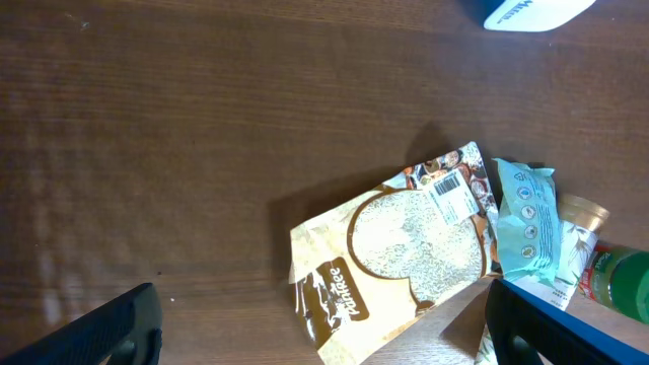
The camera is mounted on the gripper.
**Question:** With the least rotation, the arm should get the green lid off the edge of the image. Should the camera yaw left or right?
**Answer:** left

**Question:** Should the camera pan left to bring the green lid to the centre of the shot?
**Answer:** no

